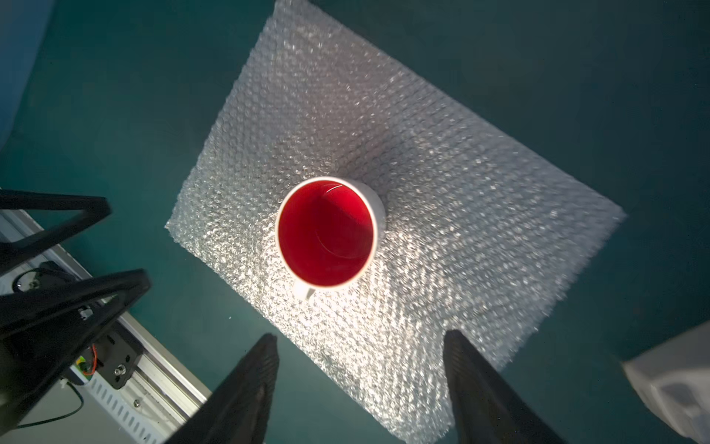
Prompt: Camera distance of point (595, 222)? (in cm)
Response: Approximately 22.8 cm.

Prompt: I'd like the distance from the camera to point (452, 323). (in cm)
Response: 25.8 cm from the camera.

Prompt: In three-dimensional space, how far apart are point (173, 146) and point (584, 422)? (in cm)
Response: Somewhere around 52.8 cm.

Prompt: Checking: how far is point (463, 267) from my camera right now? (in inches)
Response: Roughly 9.9 in from the viewpoint.

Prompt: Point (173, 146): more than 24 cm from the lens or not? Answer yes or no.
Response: Yes

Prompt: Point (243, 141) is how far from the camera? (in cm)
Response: It's 28.9 cm away.

